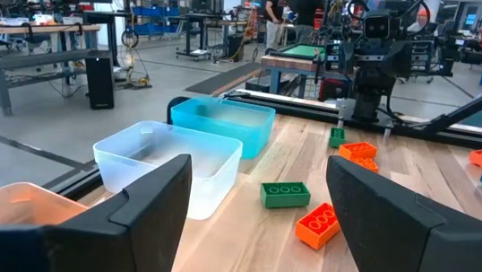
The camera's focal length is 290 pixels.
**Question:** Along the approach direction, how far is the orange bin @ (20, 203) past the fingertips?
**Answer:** 160 mm

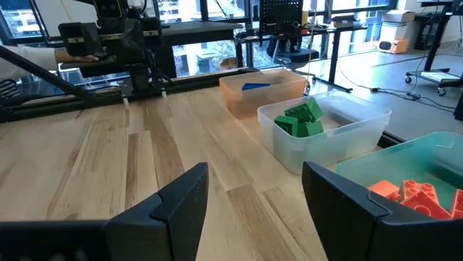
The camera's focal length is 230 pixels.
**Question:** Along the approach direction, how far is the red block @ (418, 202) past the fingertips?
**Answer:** 113 mm

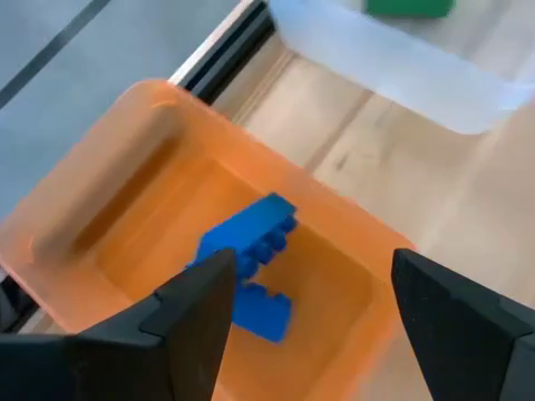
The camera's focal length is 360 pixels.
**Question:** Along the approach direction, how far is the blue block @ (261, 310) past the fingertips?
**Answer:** 62 mm

